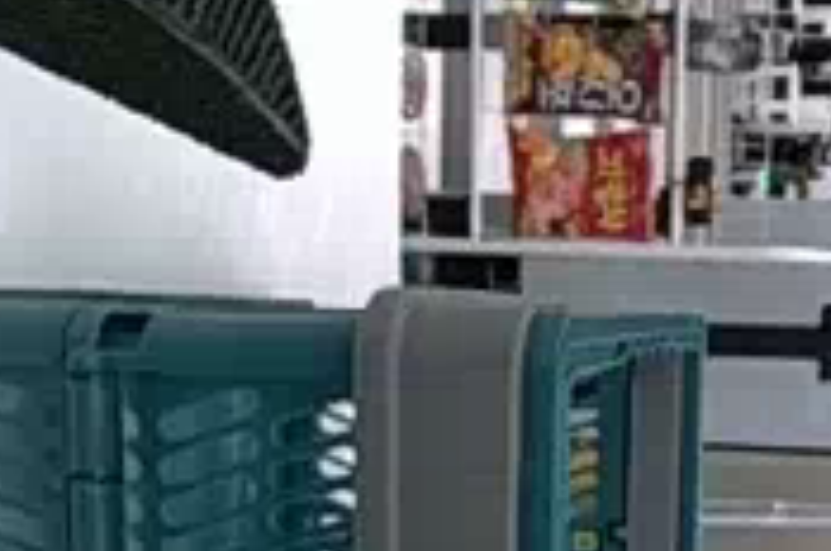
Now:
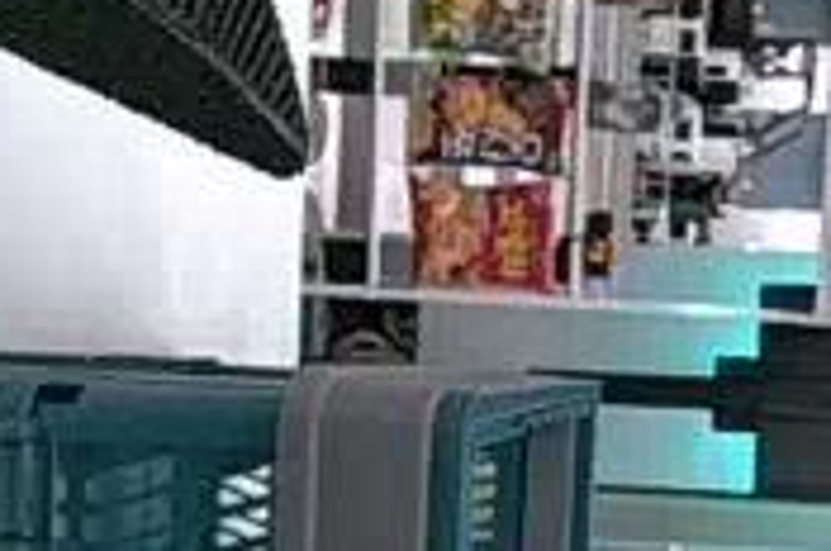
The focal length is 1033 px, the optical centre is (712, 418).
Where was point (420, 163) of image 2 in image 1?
[518, 114]
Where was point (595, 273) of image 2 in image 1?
[697, 221]
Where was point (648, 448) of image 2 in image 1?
[753, 401]
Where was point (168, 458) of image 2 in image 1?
[244, 391]
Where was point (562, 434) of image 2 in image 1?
[667, 372]
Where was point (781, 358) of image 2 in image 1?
out of view
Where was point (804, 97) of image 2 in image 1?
out of view
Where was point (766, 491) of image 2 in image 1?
out of view
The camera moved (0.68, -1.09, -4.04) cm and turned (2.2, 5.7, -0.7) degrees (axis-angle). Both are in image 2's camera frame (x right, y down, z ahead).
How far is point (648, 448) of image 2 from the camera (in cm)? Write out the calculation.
Same point in image 1: (753, 401)
Lens distortion: small
Corrected for the turn = (753, 401) rotated by (-2.2, -5.7, 0.7) degrees = (650, 441)
Disparity in y = 441 − 448 = -7 px, too small to triangulate
Depth ≈ 240.1 cm
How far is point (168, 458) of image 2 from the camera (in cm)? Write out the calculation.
Same point in image 1: (244, 391)
Lens distortion: small
Corrected for the turn = (244, 391) rotated by (-2.2, -5.7, 0.7) degrees = (114, 424)
Disparity in x = 114 − 168 = -54 px
Pixels from centre = 114 − 712 = -598 px
Depth = (focal length × move right − pixels from centre × move ahead) / disparity = (1033 × 0.68 − (-598) × (-4.04)) / (-54) = (702.44 − 2415.92) / (-54) = -1713.48 / (-54) = 31.7 cm
